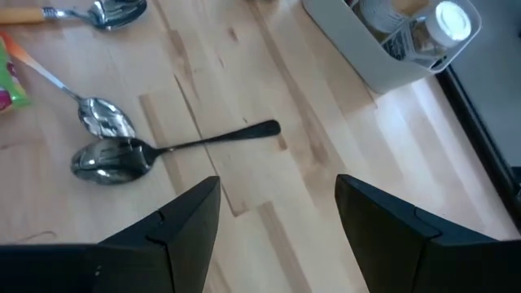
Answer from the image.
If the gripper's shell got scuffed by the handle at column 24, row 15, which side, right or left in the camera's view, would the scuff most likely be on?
Left.
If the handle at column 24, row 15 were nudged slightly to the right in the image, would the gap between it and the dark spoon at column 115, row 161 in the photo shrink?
Yes.
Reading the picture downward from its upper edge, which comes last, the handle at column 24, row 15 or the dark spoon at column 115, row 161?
The dark spoon.
